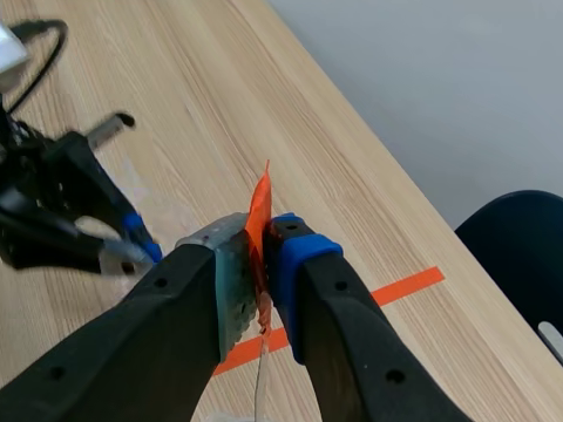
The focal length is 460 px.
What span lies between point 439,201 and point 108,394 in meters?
1.22

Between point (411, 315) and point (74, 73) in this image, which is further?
point (74, 73)

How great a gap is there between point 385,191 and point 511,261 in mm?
198

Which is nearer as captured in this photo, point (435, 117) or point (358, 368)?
point (358, 368)

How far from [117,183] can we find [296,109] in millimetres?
288

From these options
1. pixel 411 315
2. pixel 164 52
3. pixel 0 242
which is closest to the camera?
pixel 0 242

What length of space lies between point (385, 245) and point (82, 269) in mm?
384

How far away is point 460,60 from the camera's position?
912 mm

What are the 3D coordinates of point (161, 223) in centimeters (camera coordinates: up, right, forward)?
(-1.4, -13.2, 51.5)

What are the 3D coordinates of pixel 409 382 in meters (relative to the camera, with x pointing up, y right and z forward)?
(-0.024, 0.018, 0.062)

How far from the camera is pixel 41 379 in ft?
0.21

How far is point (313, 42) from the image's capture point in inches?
37.08

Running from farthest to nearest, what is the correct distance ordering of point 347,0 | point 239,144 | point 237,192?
point 347,0 > point 239,144 > point 237,192

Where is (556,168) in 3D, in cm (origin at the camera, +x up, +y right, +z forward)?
(10.3, 65.8, 105.6)

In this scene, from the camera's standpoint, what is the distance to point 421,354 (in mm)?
478

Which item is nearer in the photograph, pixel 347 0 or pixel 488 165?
pixel 347 0

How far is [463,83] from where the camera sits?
0.95 m

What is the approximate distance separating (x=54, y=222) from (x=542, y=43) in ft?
3.04

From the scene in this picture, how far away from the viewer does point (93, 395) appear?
0.06 metres

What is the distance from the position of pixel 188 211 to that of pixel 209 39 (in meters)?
0.36

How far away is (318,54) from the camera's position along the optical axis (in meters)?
0.96

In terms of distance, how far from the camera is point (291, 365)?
17.40 inches

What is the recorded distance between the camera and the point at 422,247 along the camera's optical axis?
0.57 meters
